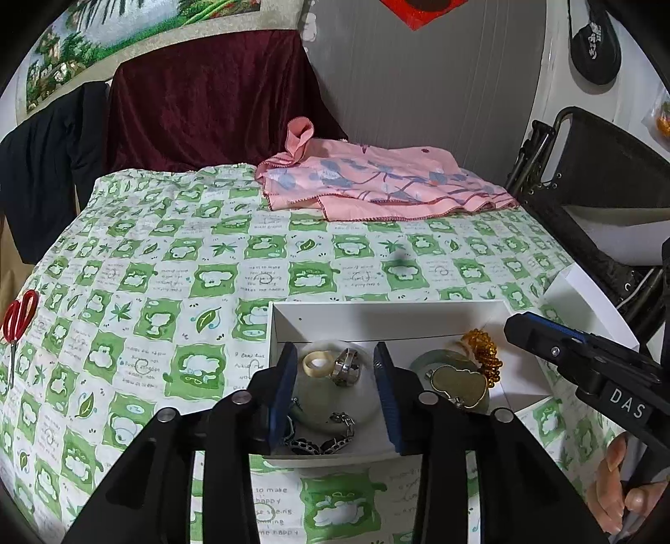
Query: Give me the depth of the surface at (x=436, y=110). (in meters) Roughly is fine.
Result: I'd estimate 0.58 meters.
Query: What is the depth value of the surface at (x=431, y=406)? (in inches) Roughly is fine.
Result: About 3 inches.
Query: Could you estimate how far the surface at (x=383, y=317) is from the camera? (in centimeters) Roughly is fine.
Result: It's roughly 18 centimeters from the lens.
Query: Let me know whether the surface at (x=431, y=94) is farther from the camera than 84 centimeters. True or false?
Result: False.
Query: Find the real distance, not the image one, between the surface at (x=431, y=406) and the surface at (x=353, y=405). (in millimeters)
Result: They're about 97 millimeters apart.
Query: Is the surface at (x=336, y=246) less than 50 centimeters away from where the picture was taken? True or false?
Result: True.
